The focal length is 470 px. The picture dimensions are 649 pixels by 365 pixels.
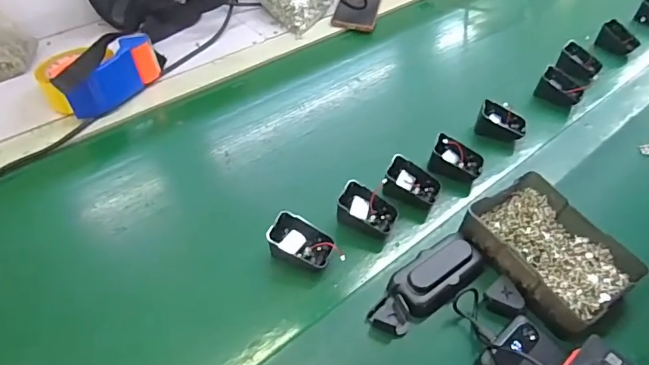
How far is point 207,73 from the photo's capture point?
74.6 cm

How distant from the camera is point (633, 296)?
1.687 feet

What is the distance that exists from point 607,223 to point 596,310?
7.45 inches

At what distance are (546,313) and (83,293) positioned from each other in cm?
64.0

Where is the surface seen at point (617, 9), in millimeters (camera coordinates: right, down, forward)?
(924, -544, 1471)

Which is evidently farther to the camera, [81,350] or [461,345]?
[81,350]

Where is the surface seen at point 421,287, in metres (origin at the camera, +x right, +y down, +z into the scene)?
(0.097, 0.105, 0.468)

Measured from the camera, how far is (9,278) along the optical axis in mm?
642

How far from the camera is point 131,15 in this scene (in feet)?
2.705

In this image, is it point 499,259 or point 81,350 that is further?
point 81,350

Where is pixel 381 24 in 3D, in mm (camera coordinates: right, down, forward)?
(107, -298, 883)

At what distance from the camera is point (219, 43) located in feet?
2.613

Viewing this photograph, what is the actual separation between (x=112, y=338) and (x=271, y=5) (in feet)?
2.064

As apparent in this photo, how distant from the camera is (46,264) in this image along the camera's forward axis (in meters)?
0.670

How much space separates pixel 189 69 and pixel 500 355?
59.2 cm

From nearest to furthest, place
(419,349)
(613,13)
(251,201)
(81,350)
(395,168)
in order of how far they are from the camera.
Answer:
(419,349) < (395,168) < (251,201) < (81,350) < (613,13)

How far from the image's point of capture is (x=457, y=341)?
459mm

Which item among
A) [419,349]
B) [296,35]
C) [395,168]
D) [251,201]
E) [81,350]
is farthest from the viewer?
[296,35]

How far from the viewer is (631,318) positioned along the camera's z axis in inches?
19.73

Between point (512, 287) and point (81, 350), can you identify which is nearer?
point (512, 287)

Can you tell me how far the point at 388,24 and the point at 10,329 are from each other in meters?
0.792

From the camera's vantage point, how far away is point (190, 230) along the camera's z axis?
0.637 m

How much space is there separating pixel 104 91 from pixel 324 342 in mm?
461
